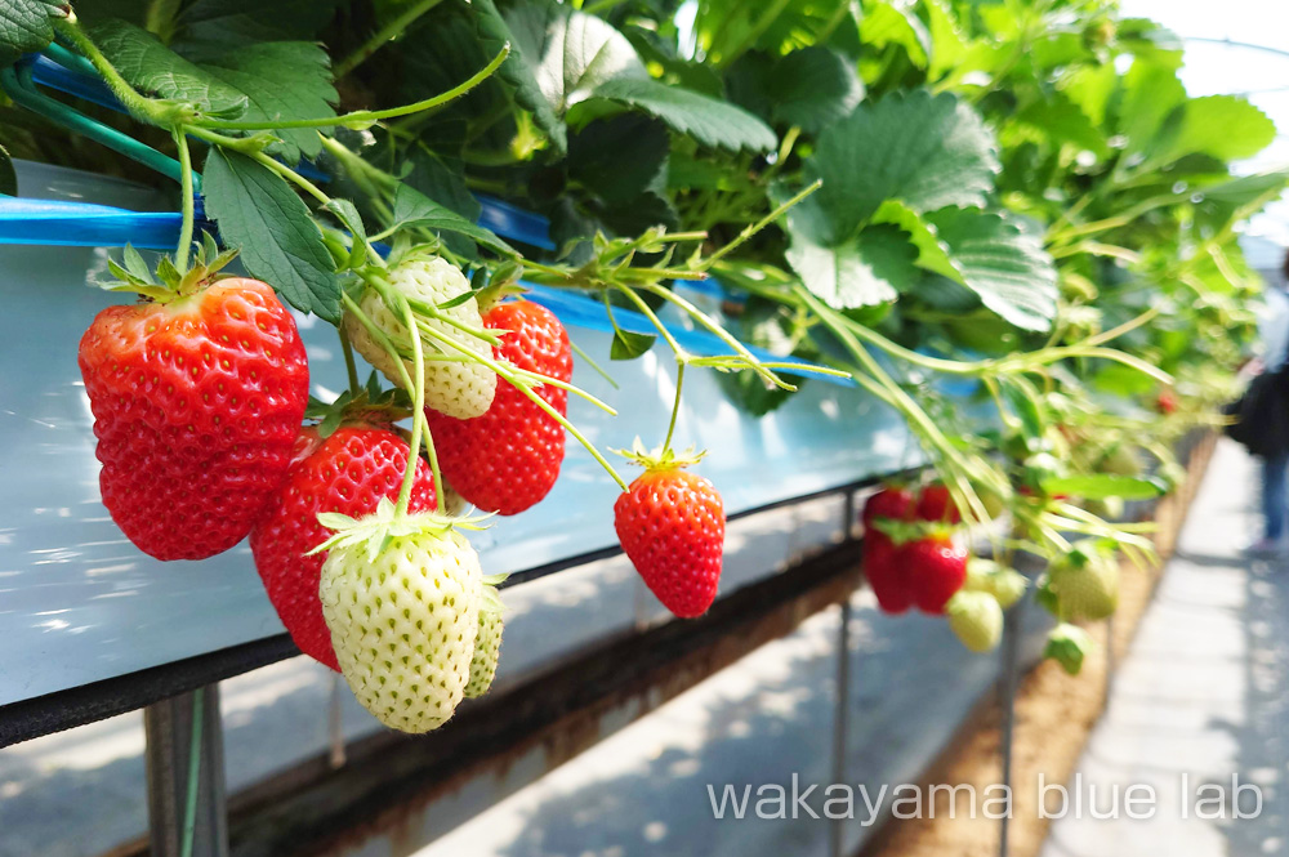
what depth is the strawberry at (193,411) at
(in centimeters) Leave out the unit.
16.4
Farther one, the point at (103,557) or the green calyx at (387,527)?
point at (103,557)
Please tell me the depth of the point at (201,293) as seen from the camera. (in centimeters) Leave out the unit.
16.9
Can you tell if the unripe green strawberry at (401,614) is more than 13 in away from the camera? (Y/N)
N
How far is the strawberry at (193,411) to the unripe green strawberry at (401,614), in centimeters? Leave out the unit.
4.8
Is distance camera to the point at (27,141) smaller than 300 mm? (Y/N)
Y
